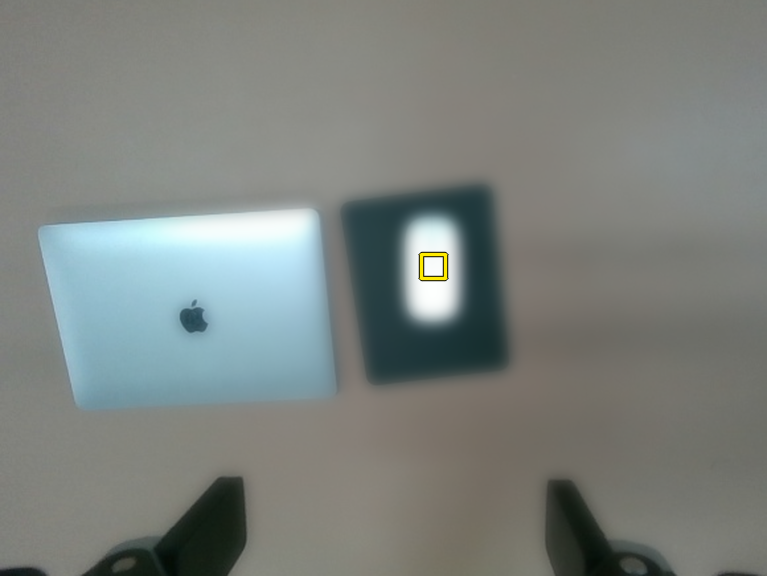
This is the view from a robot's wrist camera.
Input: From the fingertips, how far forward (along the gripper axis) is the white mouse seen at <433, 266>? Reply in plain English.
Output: Close to 38.2 centimetres.
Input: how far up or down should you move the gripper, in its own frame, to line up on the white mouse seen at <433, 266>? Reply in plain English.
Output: About 7.6 centimetres up.
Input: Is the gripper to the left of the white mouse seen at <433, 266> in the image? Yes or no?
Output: Yes.
